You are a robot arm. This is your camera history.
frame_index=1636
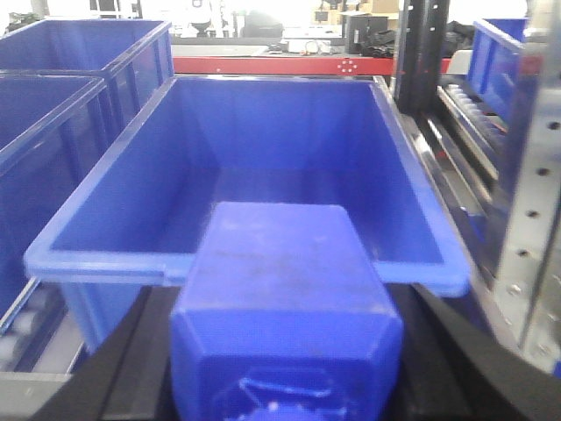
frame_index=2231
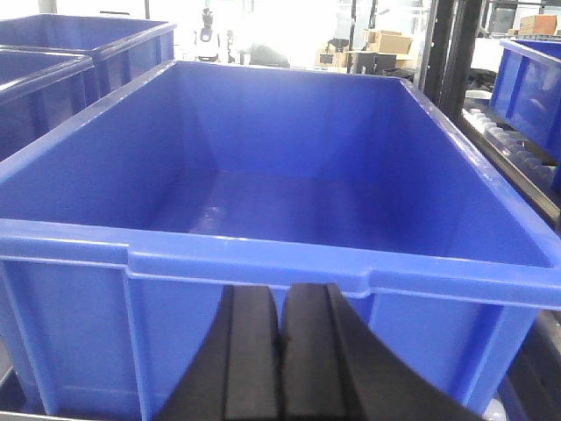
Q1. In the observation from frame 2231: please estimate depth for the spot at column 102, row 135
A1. The spot at column 102, row 135 appears at a camera distance of 40.8 cm.

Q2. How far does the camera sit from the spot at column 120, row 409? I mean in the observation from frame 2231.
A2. The distance between the lens and the spot at column 120, row 409 is 30.5 cm.

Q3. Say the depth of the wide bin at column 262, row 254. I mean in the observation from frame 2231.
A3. From the lens, the wide bin at column 262, row 254 is about 23.2 cm away.

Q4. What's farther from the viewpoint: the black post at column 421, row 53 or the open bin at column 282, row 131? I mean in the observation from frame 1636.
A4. In terms of distance to the camera, between the black post at column 421, row 53 and the open bin at column 282, row 131 the larger belongs to the black post.

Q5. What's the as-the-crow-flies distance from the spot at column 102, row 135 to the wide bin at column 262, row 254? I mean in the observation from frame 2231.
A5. Measured point to point, the spot at column 102, row 135 and the wide bin at column 262, row 254 are 25.2 cm apart.

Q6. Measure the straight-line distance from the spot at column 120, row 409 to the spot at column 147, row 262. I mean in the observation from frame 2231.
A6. Taking depth into account, the spot at column 120, row 409 and the spot at column 147, row 262 are 14.3 cm apart.

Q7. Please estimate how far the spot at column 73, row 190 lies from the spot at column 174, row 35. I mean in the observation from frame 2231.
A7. The spot at column 73, row 190 and the spot at column 174, row 35 sit about 77.4 cm from each other.

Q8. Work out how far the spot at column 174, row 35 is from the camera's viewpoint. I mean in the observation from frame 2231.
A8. Along the camera's viewing axis, the spot at column 174, row 35 is 103.2 cm out.

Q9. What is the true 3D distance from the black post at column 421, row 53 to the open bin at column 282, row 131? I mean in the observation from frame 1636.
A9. The distance separating the black post at column 421, row 53 and the open bin at column 282, row 131 is roughly 45.7 cm.

